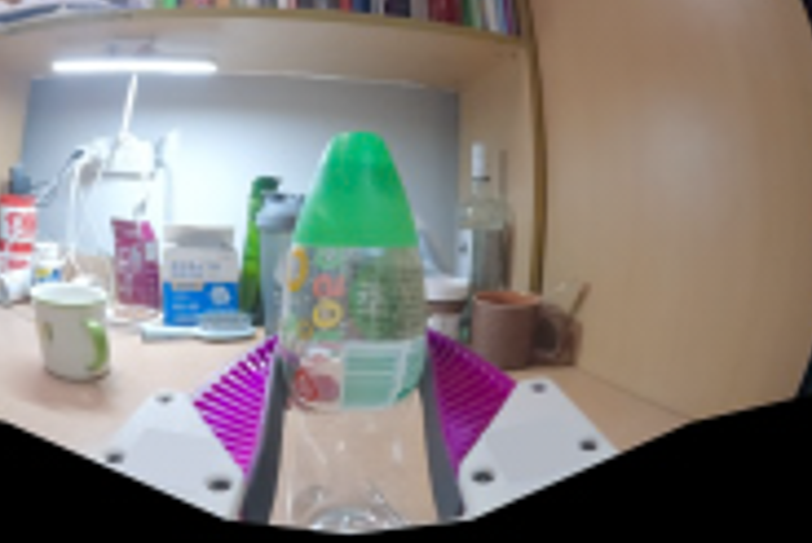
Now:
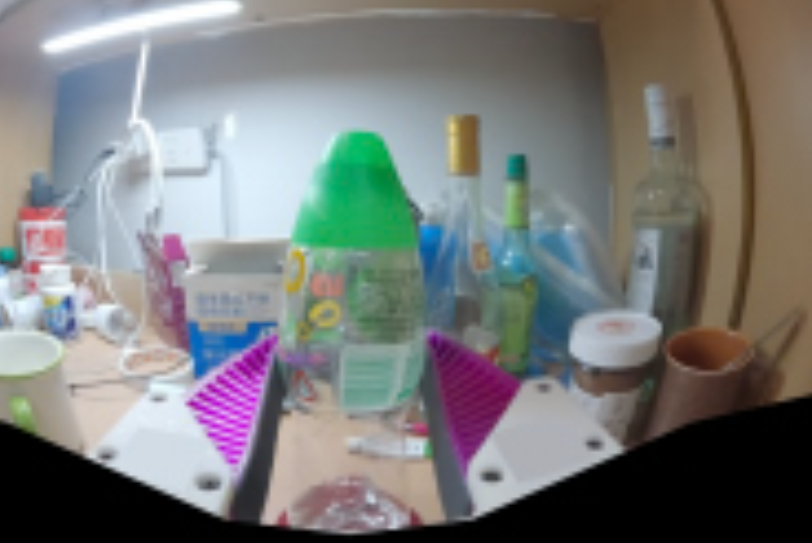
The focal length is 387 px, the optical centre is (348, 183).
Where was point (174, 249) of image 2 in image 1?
[147, 232]
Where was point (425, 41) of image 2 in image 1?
[329, 92]
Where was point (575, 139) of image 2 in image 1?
[433, 170]
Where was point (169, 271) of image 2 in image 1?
[145, 248]
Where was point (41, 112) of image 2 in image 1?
[18, 111]
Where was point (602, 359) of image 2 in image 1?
[428, 296]
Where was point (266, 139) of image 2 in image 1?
[203, 154]
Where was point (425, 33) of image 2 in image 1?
[329, 85]
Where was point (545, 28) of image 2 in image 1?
[420, 88]
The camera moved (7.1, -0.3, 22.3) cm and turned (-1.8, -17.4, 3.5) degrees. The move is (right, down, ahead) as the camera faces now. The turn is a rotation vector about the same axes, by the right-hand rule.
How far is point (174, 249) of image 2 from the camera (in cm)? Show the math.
In image 1: (147, 232)
Lens distortion: too large to triangulate
Depth by eye ≈ 43.3 cm
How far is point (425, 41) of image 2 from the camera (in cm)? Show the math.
In image 1: (329, 92)
Lens distortion: too large to triangulate
Depth by eye ≈ 60.4 cm
